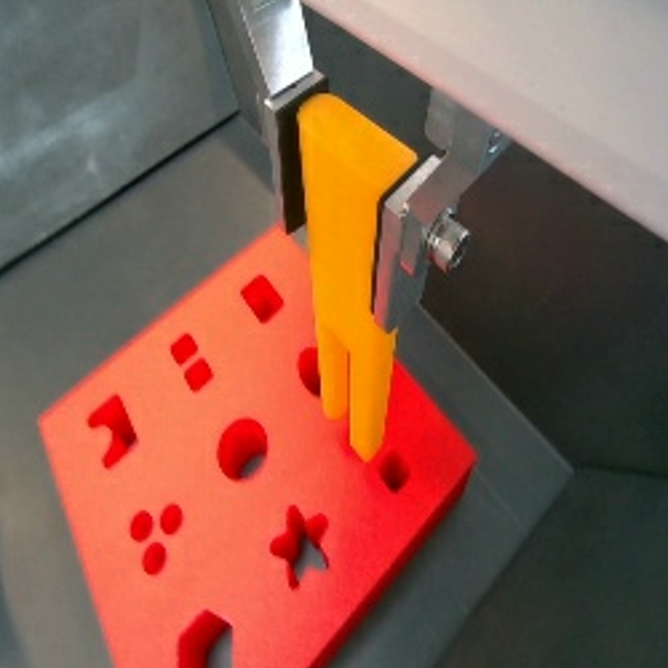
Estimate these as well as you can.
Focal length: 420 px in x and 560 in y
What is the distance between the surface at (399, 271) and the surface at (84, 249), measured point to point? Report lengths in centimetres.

45.5 centimetres

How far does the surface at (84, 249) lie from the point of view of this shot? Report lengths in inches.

18.2 inches

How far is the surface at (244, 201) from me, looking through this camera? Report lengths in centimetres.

47.5 centimetres

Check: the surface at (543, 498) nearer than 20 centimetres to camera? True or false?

False

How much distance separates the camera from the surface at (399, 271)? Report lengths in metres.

0.126 metres

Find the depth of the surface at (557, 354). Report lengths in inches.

11.8 inches

